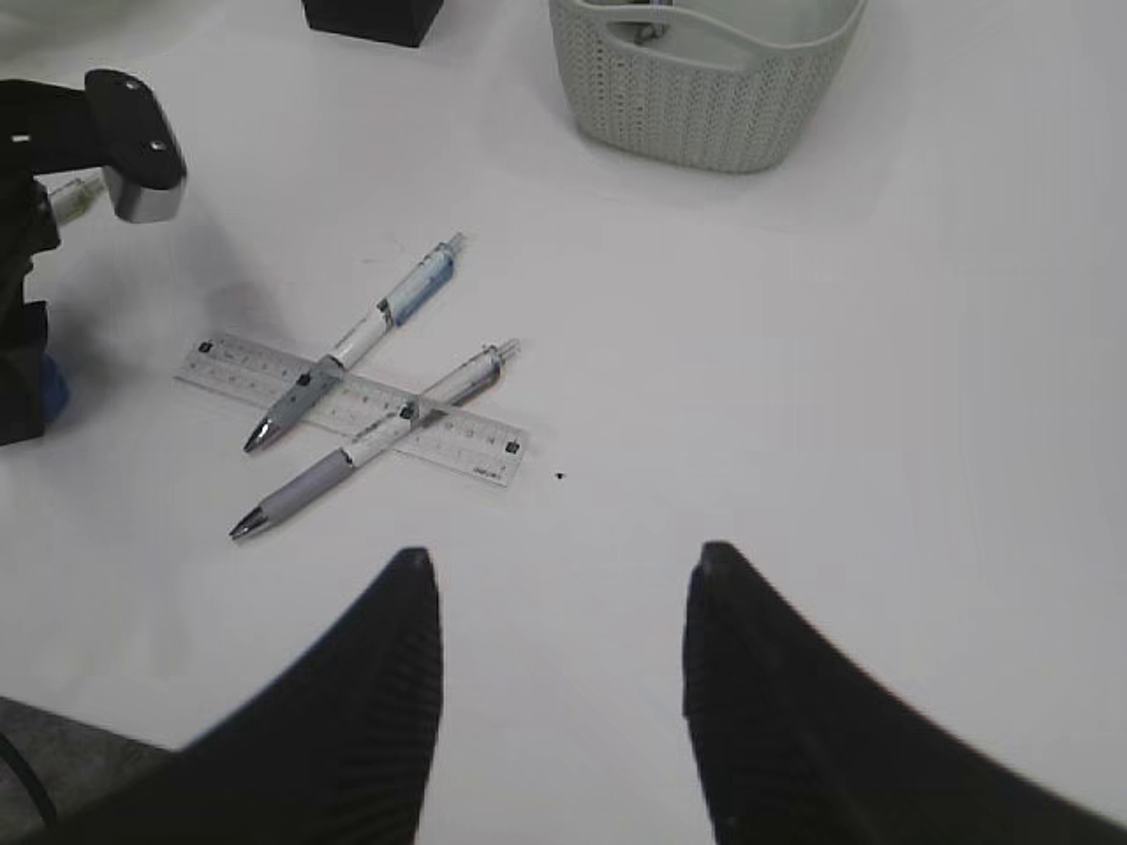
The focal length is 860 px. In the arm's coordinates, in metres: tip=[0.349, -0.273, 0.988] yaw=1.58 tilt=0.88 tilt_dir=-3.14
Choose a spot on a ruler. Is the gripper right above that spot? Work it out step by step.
Ruler: pixel (243, 370)
Going straight down, the gripper lands at: (549, 719)
Gap right in the image: about -0.137 m
Gap up in the image: about 0.151 m
Image right, in the arm's axes = (cos(yaw), sin(yaw)) = (cos(1.58), sin(1.58)) = (-0.009, 1.000)
Image up, in the arm's axes = (-sin(yaw), cos(yaw)) = (-1.000, -0.009)
Move = gap right * image right + gap up * image up = -0.137 * (-0.009, 1.000) + 0.151 * (-1.000, -0.009) = (-0.150, -0.138) m
New position = tip + move = (0.349, -0.273) + (-0.150, -0.138) = (0.199, -0.411) m
Distance to move = sqrt((-0.150)^2 + (-0.138)^2) = 0.204 m
Lined up (within 0.02 m)? 0.204 >= 0.02, so no
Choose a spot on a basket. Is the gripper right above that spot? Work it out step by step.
Basket: pixel (698, 83)
Going straight down, the gripper lands at: (549, 719)
Gap right in the image: about 0.073 m
Gap up in the image: about 0.279 m
Image right, in the arm's axes = (cos(yaw), sin(yaw)) = (cos(1.58), sin(1.58)) = (-0.009, 1.000)
Image up, in the arm's axes = (-sin(yaw), cos(yaw)) = (-1.000, -0.009)
Move = gap right * image right + gap up * image up = 0.073 * (-0.009, 1.000) + 0.279 * (-1.000, -0.009) = (-0.280, 0.070) m
New position = tip + move = (0.349, -0.273) + (-0.280, 0.070) = (0.069, -0.203) m
Distance to move = sqrt((-0.280)^2 + 0.070^2) = 0.289 m
Lined up (within 0.02 m)? 0.289 >= 0.02, so no
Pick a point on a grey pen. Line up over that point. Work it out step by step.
Grey pen: pixel (479, 374)
Going straight down, the gripper lands at: (549, 719)
Gap right in the image: about -0.031 m
Gap up in the image: about 0.148 m
Image right, in the arm's axes = (cos(yaw), sin(yaw)) = (cos(1.58), sin(1.58)) = (-0.009, 1.000)
Image up, in the arm's axes = (-sin(yaw), cos(yaw)) = (-1.000, -0.009)
Move = gap right * image right + gap up * image up = -0.031 * (-0.009, 1.000) + 0.148 * (-1.000, -0.009) = (-0.148, -0.032) m
New position = tip + move = (0.349, -0.273) + (-0.148, -0.032) = (0.201, -0.305) m
Distance to move = sqrt((-0.148)^2 + (-0.032)^2) = 0.151 m
Lined up before the move (within 0.02 m)? 0.151 >= 0.02, so no
